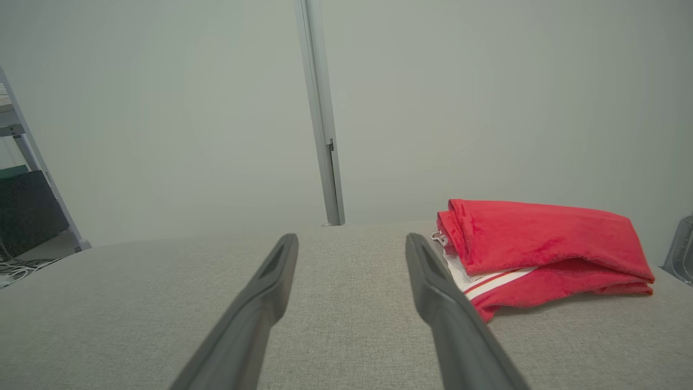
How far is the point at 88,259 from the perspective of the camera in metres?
0.51

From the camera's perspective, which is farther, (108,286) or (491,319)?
(108,286)

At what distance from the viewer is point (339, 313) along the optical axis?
28.4 centimetres

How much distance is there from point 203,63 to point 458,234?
0.78 m

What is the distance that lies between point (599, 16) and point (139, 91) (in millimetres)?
1179

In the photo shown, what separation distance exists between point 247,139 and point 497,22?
0.70 m

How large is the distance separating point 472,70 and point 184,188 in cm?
90.0

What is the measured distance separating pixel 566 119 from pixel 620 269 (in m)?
0.55

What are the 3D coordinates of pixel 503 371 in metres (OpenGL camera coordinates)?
(0.034, -0.034, -0.057)

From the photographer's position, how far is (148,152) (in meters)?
0.83

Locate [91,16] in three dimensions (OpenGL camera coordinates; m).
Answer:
(-0.696, 0.545, -0.678)

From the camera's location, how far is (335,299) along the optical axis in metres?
0.30

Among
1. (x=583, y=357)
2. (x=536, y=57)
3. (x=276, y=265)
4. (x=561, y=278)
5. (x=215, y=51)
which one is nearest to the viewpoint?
(x=276, y=265)

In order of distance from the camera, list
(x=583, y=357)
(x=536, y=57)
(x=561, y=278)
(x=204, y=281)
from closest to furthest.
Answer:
(x=583, y=357)
(x=561, y=278)
(x=204, y=281)
(x=536, y=57)

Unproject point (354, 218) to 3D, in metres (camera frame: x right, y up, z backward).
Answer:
(0.023, -0.003, -0.831)

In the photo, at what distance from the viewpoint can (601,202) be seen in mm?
703

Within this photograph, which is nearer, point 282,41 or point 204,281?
point 204,281

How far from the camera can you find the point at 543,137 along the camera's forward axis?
0.67 m

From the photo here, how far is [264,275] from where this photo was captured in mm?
85

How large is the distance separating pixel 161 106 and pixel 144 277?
0.60m

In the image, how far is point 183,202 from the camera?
88.8 centimetres

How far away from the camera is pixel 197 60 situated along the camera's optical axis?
0.71 meters

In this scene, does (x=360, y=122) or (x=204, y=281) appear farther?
(x=360, y=122)
